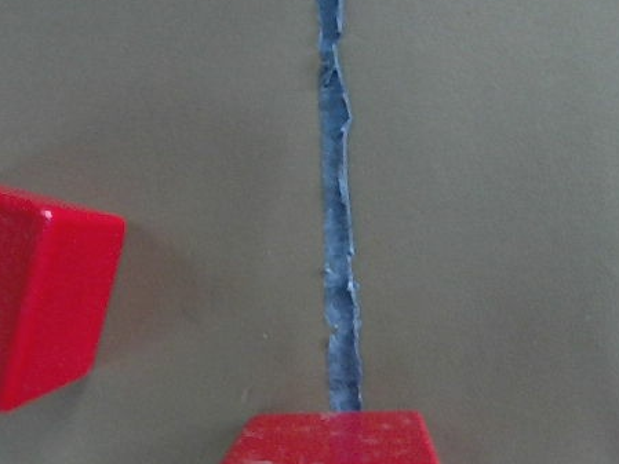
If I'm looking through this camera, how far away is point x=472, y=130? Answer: Approx. 0.185 m
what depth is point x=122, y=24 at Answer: Approx. 0.192 m
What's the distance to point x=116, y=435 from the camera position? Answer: Approx. 0.189 m
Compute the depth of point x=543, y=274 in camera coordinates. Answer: Approx. 0.183 m
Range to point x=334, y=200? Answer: Approx. 0.187 m
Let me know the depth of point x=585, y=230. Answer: Approx. 0.182 m
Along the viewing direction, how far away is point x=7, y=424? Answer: Approx. 0.191 m
